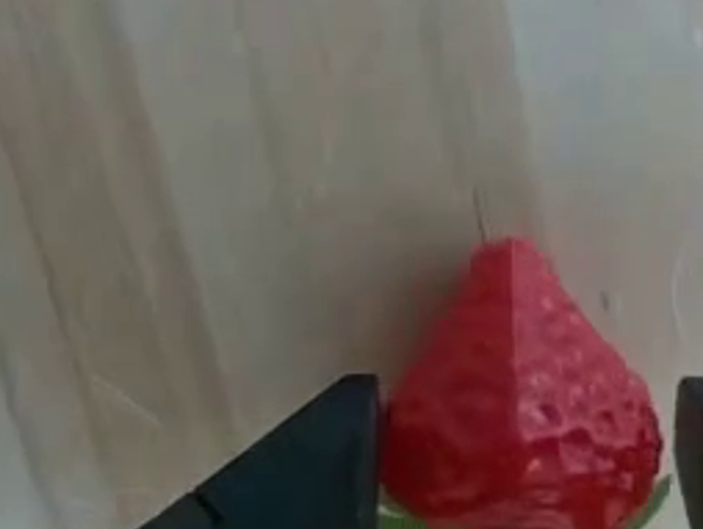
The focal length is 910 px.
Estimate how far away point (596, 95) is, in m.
0.117
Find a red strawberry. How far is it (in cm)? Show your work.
Position in the image: (521, 433)
Opposite edges: (424, 352), (651, 485)
Size in pixels = √((651 − 424)² + (485 − 352)²) = 263 px
Physical size ≈ 3.0 cm
Depth = focal length × physical size / size in pixels = 910 × 3.0 / 263 = 10.4 cm
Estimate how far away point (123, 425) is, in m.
0.115
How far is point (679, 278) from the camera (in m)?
0.124
